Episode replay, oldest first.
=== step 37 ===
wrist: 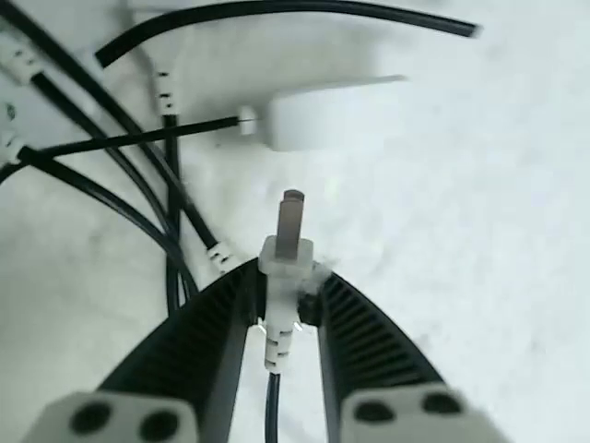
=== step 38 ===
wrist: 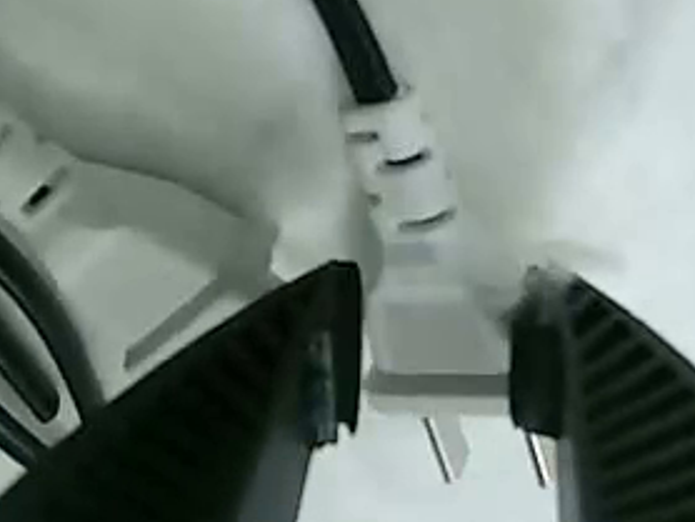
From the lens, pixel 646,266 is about 13.5 centimetres away.
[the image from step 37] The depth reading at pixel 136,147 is 16.5 centimetres.
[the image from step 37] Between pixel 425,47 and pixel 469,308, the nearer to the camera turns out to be pixel 425,47.
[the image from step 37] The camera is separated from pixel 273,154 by 17.2 centimetres.
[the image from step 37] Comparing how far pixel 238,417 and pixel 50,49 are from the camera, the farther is pixel 238,417.
